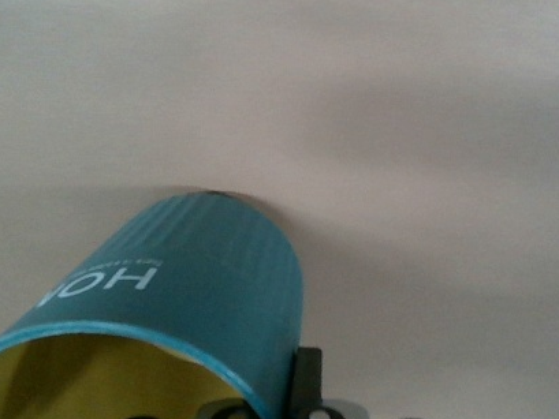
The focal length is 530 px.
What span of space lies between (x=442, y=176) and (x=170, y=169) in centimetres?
10.4

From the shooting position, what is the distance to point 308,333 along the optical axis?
227 millimetres

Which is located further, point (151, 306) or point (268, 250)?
point (268, 250)

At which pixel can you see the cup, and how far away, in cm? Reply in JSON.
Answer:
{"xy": [155, 336], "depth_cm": 11.2}

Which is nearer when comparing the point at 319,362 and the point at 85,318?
the point at 85,318

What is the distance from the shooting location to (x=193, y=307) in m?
0.124

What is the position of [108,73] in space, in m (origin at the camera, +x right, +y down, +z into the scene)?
(-0.062, -0.050, 0.197)

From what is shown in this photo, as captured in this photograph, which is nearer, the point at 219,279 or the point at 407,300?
the point at 219,279

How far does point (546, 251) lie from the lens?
8.03 inches

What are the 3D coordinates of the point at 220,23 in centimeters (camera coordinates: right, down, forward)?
(-2.1, -6.6, 18.7)

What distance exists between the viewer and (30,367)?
0.517 feet

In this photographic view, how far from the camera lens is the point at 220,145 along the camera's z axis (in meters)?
0.202

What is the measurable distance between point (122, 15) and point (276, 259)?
0.334ft

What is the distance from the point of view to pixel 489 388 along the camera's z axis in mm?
228

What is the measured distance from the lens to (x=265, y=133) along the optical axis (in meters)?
0.199

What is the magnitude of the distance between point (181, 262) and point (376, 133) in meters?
0.092

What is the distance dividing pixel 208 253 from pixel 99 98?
0.284ft

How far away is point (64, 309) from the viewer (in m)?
0.119
